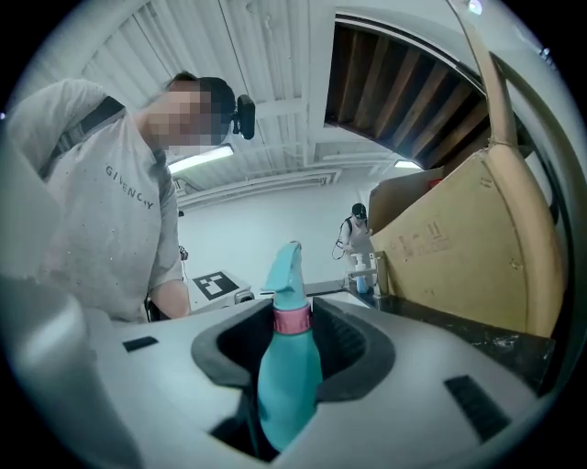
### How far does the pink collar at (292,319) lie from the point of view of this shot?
7.5 cm

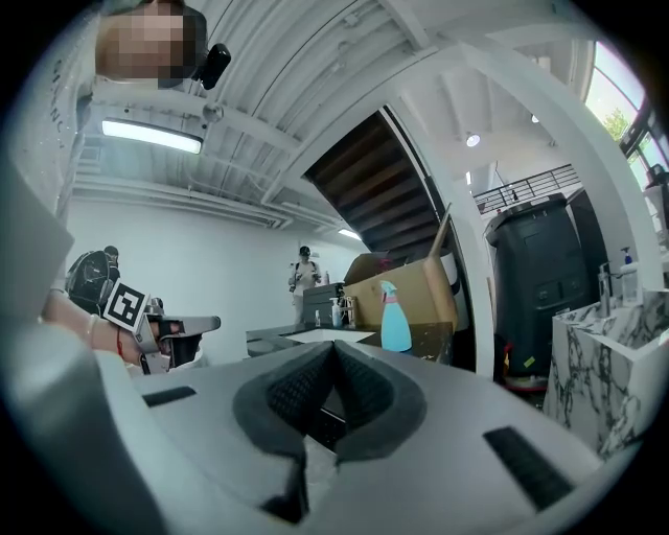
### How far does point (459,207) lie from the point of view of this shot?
70.8 cm

